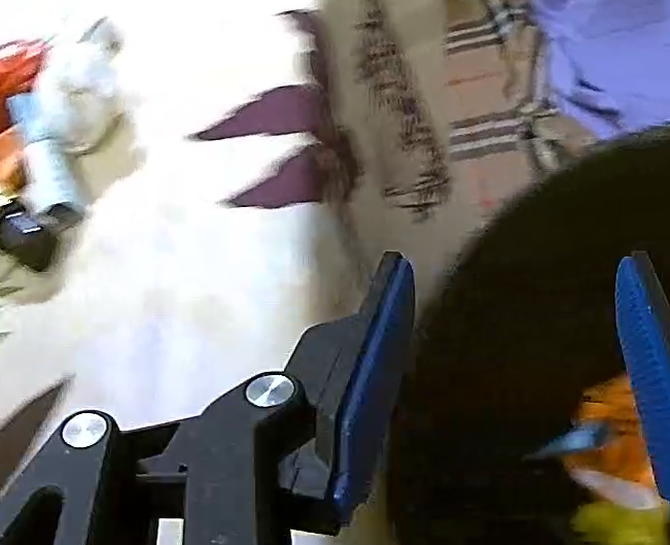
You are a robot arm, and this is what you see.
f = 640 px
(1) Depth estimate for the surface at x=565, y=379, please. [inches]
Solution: 12.3 in
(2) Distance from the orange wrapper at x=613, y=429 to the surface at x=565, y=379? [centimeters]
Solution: 3.7 cm
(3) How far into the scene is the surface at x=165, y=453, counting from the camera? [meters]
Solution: 0.088 m
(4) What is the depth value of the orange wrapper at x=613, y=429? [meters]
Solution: 0.296 m
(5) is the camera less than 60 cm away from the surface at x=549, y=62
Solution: no
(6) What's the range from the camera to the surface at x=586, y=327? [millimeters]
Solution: 307 mm
